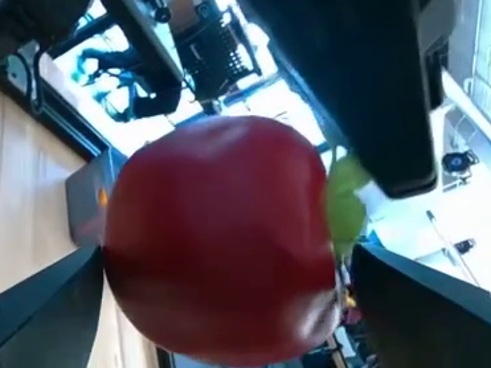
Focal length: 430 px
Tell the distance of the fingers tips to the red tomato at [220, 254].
1.7 centimeters
